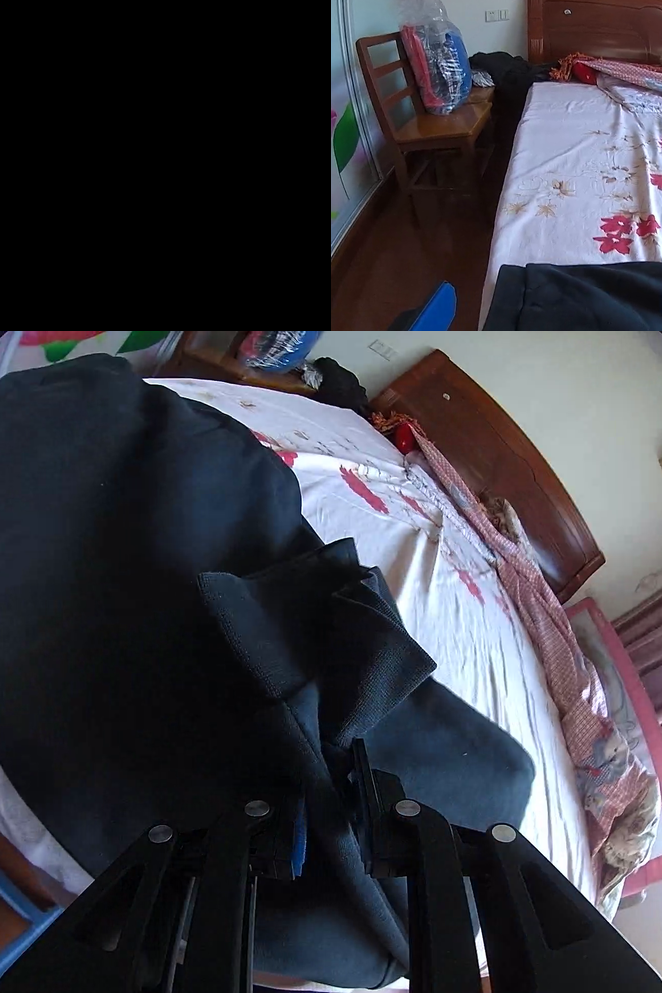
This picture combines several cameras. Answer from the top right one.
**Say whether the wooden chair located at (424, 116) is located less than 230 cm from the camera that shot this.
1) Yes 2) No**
1) Yes

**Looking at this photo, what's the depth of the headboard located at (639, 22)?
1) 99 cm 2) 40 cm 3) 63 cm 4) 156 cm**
4) 156 cm

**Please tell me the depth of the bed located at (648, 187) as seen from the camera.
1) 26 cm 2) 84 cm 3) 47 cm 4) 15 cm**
3) 47 cm

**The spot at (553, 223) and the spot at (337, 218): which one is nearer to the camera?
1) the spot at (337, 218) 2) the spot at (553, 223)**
2) the spot at (553, 223)

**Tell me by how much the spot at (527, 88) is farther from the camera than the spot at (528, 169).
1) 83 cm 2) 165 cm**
1) 83 cm

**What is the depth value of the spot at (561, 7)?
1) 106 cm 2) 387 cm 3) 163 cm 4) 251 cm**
3) 163 cm

